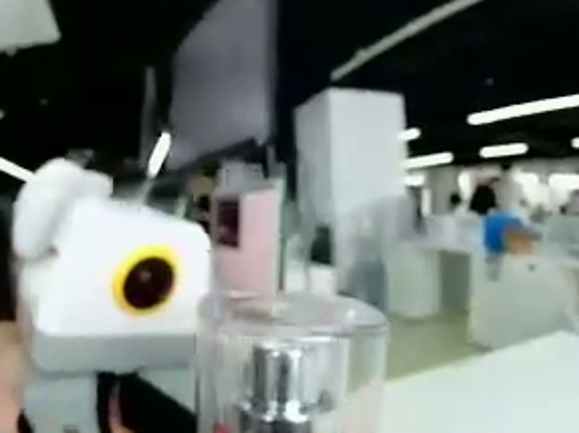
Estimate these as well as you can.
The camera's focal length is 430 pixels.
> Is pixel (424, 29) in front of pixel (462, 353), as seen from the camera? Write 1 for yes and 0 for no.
0
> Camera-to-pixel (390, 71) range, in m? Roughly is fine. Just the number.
4.7
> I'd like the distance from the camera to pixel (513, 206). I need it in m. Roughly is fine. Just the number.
4.6
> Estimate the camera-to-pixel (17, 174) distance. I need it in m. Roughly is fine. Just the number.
4.7
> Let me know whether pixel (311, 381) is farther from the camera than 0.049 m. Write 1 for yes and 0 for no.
1
